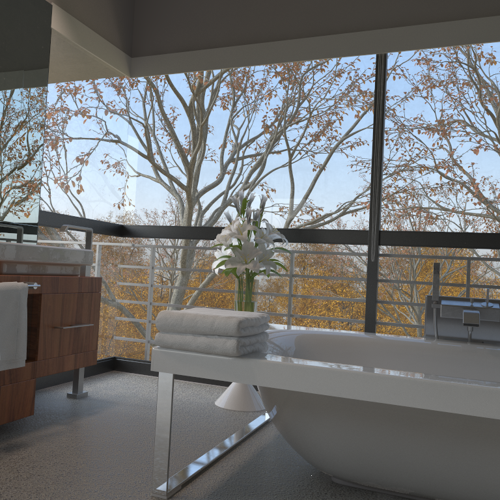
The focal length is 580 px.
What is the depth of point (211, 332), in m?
1.976
